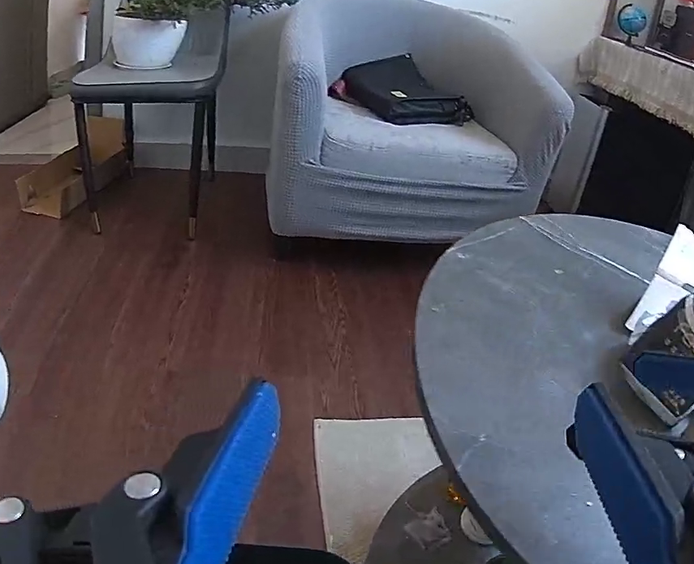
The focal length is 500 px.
Input: Taking the spot at (24,346) as the reference, how far behind it is the spot at (497,132) in depth (cm)? Number only.
Output: 31.1
Input: Which is at less depth: the spot at (559,142) or the spot at (403,55)?
Output: spot at (559,142)
Input: Estimate the camera's range to the spot at (286,364). Answer in cm. Number only.
Output: 100.1
Input: whats closer to the camera the spot at (215,393) or the spot at (510,398)
Output: spot at (510,398)
Input: What's the length of the vector from the spot at (559,142) to the spot at (510,398) (cm)? Number only.
Output: 101.1
Input: Now find how far the spot at (286,364) is from the spot at (24,346). Answer in cm. Number only.
Output: 59.4
